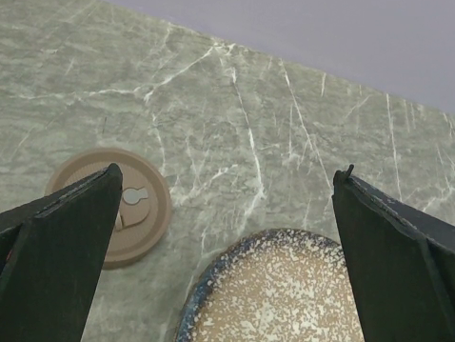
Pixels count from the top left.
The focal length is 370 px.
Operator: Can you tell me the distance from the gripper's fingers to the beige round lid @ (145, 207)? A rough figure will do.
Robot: 0.23 metres
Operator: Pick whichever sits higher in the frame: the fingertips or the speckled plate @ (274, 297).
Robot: the fingertips
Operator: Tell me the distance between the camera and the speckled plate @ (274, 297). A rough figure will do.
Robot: 0.38 metres
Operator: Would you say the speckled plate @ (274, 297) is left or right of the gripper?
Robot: right
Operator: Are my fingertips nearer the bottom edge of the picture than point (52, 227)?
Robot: no
